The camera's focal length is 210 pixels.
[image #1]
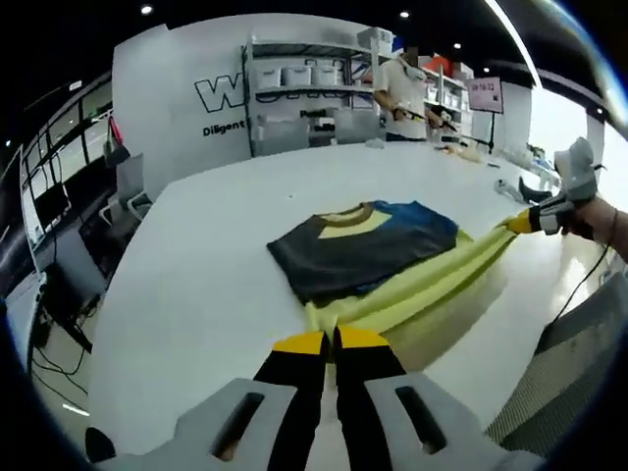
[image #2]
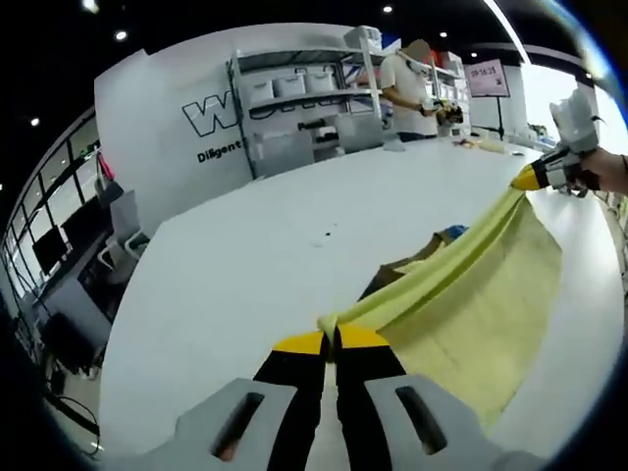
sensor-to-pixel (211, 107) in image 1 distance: 193 cm
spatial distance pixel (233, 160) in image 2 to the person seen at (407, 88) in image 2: 198 cm
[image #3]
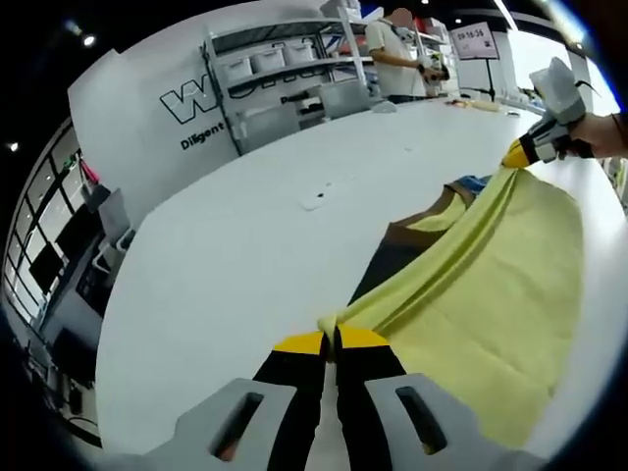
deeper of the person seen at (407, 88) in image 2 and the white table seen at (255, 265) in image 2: the person
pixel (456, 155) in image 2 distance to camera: 72 cm
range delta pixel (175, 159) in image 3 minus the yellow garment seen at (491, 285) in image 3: 168 cm
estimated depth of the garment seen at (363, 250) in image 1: 32 cm
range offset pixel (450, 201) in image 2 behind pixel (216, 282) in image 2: 8 cm
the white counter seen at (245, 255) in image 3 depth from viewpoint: 24 cm
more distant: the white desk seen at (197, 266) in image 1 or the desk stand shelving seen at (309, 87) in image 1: the desk stand shelving
